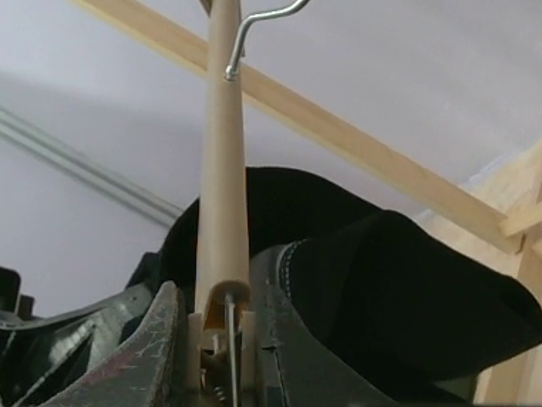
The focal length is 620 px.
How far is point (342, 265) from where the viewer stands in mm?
186

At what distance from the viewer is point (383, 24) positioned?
0.583 meters

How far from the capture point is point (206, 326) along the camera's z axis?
13.9 cm

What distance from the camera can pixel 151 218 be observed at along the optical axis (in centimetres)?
96.4

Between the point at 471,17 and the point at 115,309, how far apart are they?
43.3 cm

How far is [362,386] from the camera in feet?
0.279

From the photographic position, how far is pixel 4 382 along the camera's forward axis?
0.857 feet

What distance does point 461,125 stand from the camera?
0.639 m

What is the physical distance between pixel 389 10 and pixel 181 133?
1.161 feet

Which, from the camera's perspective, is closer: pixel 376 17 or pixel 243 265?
pixel 243 265

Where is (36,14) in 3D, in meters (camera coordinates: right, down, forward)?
(-0.287, -0.230, 0.740)

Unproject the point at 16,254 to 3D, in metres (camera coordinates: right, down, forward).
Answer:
(-0.370, 0.073, 0.878)

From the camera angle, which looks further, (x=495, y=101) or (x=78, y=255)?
(x=78, y=255)

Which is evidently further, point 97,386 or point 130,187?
point 130,187

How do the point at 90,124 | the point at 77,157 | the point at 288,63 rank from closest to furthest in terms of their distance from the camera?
the point at 288,63 < the point at 90,124 < the point at 77,157

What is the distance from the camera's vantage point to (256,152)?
0.806 m

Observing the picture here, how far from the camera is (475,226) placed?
47.5 centimetres

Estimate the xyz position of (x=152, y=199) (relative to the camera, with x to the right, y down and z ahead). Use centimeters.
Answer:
(-18.6, -0.5, 96.3)

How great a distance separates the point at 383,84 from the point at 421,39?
0.234 ft

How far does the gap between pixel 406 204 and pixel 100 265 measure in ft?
1.505

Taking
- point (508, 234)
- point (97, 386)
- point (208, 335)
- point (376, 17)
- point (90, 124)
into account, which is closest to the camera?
point (97, 386)

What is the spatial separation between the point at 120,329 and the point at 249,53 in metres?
0.488

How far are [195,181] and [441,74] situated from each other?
1.376 ft
